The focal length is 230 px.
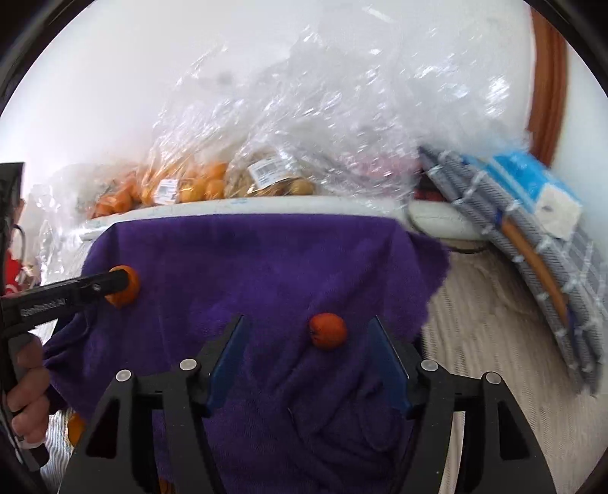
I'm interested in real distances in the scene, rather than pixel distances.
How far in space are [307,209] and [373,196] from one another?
60 mm

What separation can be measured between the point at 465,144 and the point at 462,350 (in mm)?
166

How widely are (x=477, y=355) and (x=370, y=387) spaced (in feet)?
0.308

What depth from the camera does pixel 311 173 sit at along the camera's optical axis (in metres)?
0.219

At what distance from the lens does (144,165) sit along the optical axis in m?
0.313

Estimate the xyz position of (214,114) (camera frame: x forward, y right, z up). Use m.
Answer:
(0.261, -0.129, 0.200)

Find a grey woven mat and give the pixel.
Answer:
(532,266)

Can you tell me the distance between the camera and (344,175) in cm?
21.1

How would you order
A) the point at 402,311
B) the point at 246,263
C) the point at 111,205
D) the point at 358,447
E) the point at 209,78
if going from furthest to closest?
1. the point at 111,205
2. the point at 209,78
3. the point at 246,263
4. the point at 402,311
5. the point at 358,447

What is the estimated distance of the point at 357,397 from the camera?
0.389ft

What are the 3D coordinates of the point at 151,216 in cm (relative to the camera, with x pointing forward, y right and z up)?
(22.0, -17.7, 4.8)

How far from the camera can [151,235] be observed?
213 mm

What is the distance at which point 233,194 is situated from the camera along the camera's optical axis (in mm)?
251

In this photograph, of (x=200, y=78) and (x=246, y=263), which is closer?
(x=246, y=263)

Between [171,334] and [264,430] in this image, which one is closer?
[264,430]

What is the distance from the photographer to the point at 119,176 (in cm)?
30.2

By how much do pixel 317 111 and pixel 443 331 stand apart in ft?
0.827

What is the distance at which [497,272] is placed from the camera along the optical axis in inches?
7.13
